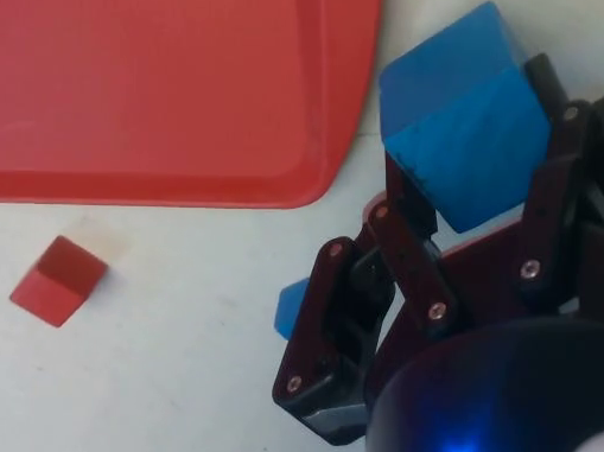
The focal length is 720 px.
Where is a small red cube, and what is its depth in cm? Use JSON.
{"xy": [65, 273], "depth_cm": 36.0}
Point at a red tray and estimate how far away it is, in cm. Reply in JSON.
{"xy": [184, 62], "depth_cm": 30.9}
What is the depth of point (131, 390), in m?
0.442
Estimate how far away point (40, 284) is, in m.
0.354
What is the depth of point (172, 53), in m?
0.307
